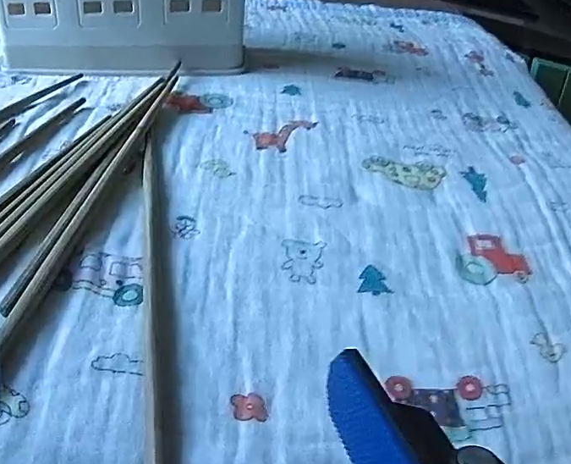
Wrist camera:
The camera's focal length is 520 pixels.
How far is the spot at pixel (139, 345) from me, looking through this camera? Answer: 0.186 metres
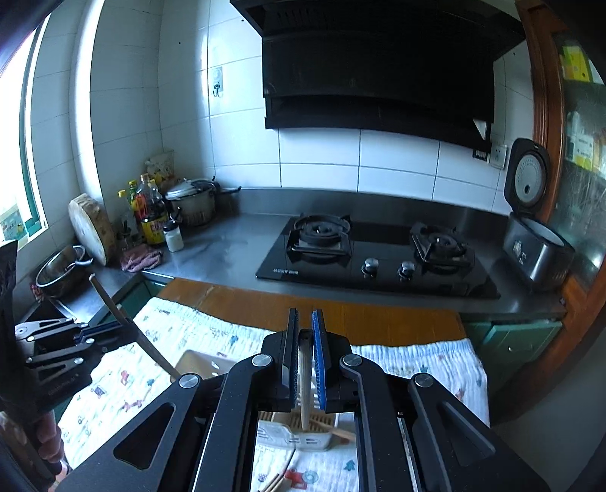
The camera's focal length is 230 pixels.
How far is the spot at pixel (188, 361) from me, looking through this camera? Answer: 0.241 metres
